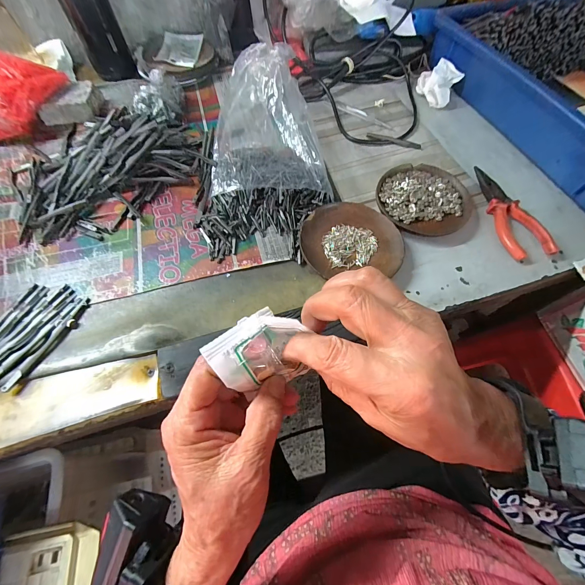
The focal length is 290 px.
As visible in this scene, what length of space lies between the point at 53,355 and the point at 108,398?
0.073 metres

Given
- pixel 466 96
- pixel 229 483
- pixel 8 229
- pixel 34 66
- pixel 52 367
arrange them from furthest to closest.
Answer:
pixel 466 96, pixel 34 66, pixel 8 229, pixel 52 367, pixel 229 483

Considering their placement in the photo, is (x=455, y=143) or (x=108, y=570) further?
(x=455, y=143)

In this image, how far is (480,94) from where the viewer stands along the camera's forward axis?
1.489 feet

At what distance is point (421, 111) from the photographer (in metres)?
0.466

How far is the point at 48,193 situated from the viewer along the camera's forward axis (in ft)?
1.176

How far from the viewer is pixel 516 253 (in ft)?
1.097

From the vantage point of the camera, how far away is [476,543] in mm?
261

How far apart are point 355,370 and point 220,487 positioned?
0.099 m

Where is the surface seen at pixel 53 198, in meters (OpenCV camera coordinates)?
(-0.293, -0.115, 0.355)

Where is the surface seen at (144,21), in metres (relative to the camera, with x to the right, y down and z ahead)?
(-0.252, -0.462, 0.494)

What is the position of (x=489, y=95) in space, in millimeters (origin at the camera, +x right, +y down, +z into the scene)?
(300, -301, 442)

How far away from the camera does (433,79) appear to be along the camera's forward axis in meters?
0.432

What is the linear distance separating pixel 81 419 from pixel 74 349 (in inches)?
2.69

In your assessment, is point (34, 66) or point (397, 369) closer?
point (397, 369)

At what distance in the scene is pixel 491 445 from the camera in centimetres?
15.8

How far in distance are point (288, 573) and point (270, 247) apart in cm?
31.1

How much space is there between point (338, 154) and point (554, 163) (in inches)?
11.51

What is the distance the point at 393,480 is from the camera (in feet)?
1.169

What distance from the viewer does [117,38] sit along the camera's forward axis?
0.454m

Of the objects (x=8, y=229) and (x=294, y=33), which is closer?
(x=8, y=229)

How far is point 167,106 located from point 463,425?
0.518 metres

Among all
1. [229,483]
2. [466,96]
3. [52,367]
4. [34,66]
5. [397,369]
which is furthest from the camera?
[466,96]
